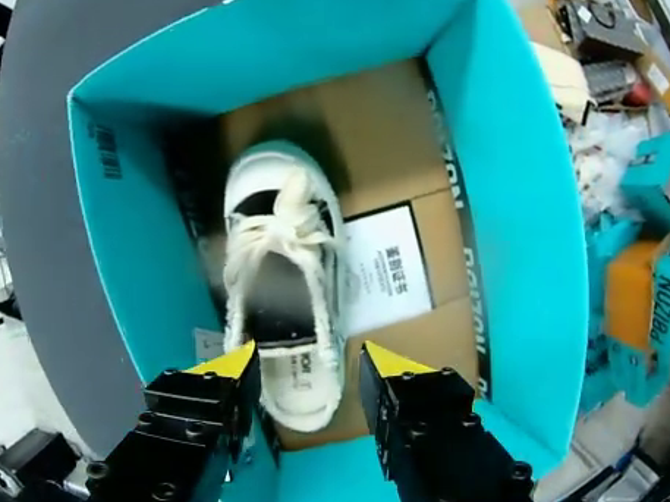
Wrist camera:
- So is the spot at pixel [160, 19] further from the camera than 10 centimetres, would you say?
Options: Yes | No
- Yes
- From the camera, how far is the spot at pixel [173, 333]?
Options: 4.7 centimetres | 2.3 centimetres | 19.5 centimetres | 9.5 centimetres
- 19.5 centimetres
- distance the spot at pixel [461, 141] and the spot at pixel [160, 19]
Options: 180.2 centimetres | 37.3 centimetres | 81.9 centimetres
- 37.3 centimetres
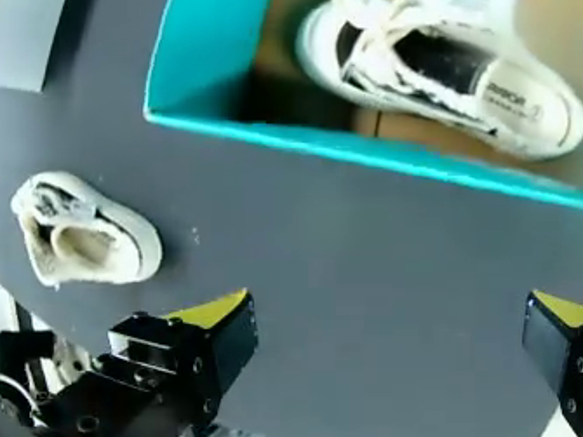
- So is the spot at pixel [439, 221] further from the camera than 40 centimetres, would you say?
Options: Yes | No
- No
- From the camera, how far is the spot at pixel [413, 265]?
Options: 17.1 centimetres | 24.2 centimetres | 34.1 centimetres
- 34.1 centimetres
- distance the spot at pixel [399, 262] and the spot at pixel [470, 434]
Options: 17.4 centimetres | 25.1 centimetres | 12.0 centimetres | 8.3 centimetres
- 25.1 centimetres
